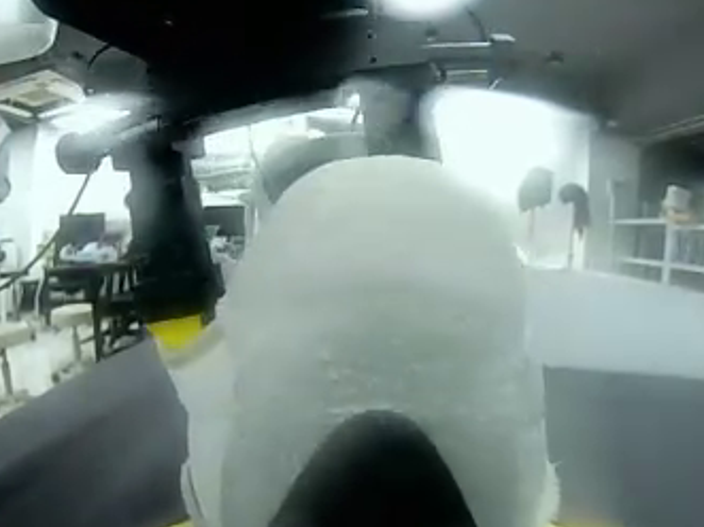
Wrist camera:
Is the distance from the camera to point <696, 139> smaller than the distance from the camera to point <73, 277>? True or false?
False.
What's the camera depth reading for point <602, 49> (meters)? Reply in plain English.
Point <602, 49> sits about 3.58 m away.
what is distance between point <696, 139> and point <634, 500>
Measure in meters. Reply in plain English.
Somewhere around 5.22 m.
